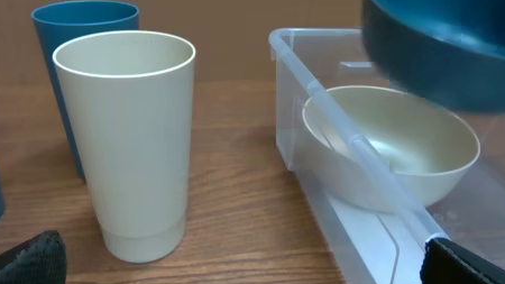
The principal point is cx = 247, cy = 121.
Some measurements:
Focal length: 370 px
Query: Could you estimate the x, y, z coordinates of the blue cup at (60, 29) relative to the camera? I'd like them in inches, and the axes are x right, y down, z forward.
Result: (-5.9, -2.9, 11.3)
